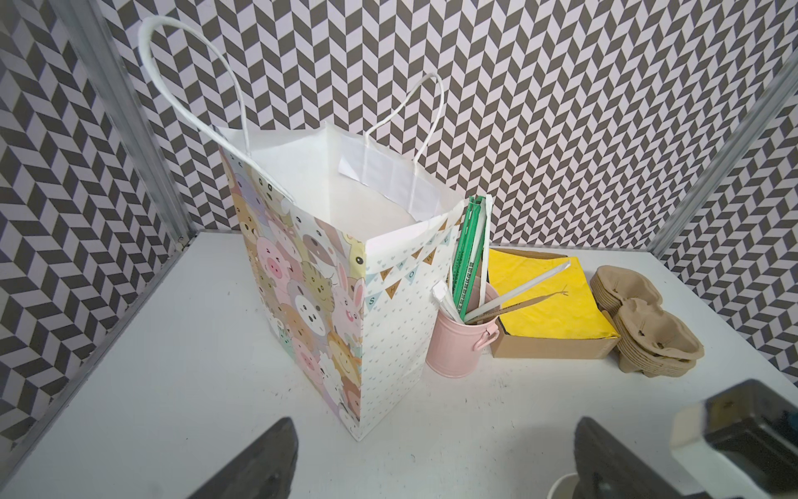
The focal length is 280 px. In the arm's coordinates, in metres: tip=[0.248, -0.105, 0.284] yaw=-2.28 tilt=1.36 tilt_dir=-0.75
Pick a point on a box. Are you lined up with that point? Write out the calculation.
Box: pixel (511, 347)
Where the gripper would land if it went straight down: below the image
Offset right in the image ≈ 0.176 m
Offset up in the image ≈ 0.237 m
Image right, in the arm's axes = (cos(yaw), sin(yaw)) = (cos(-2.28), sin(-2.28)) = (-0.651, -0.759)
Image up, in the arm's axes = (-sin(yaw), cos(yaw)) = (0.759, -0.651)
Move = offset right × image right + offset up × image up = 0.176 × (-0.651, -0.759) + 0.237 × (0.759, -0.651) = (0.065, -0.288) m
New position = tip + move = (0.248, -0.105) + (0.065, -0.288) = (0.313, -0.393) m
Distance to move = √(0.065² + (-0.288)²) = 0.295 m
Lined up (within 0.02 m)? 0.295 ≥ 0.02, so no
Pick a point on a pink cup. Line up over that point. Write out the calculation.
Pink cup: pixel (458, 342)
Where the gripper would land if it went straight down: below the image
Offset right in the image ≈ 0.075 m
Offset up in the image ≈ 0.195 m
Image right, in the arm's axes = (cos(yaw), sin(yaw)) = (cos(-2.28), sin(-2.28)) = (-0.651, -0.759)
Image up, in the arm's axes = (-sin(yaw), cos(yaw)) = (0.759, -0.651)
Move = offset right × image right + offset up × image up = 0.075 × (-0.651, -0.759) + 0.195 × (0.759, -0.651) = (0.099, -0.184) m
New position = tip + move = (0.248, -0.105) + (0.099, -0.184) = (0.347, -0.289) m
Distance to move = √(0.099² + (-0.184)²) = 0.209 m
Lined up before moving (within 0.02 m)? 0.209 ≥ 0.02, so no
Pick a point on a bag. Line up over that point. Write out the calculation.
Bag: pixel (347, 219)
Where the gripper would land if it went straight down: below the image
Offset right in the image ≈ -0.088 m
Offset up in the image ≈ 0.292 m
Image right, in the arm's axes = (cos(yaw), sin(yaw)) = (cos(-2.28), sin(-2.28)) = (-0.651, -0.759)
Image up, in the arm's axes = (-sin(yaw), cos(yaw)) = (0.759, -0.651)
Move = offset right × image right + offset up × image up = -0.088 × (-0.651, -0.759) + 0.292 × (0.759, -0.651) = (0.279, -0.123) m
New position = tip + move = (0.248, -0.105) + (0.279, -0.123) = (0.527, -0.228) m
Distance to move = √(0.279² + (-0.123)²) = 0.305 m
Lined up before moving (within 0.02 m)? 0.305 ≥ 0.02, so no
